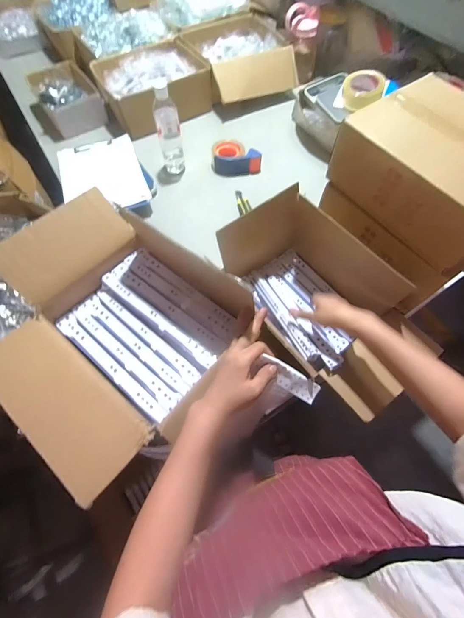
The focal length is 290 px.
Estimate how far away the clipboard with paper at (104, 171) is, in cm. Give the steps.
Edge pixels: (62, 188), (141, 169)
Physical size ≈ 23.3 cm
Apparent size = √((141 − 62)² + (188 − 169)²) = 81 px
Depth = focal length × physical size ÷ apparent size = 290 × 23.3 ÷ 81 = 83.4 cm
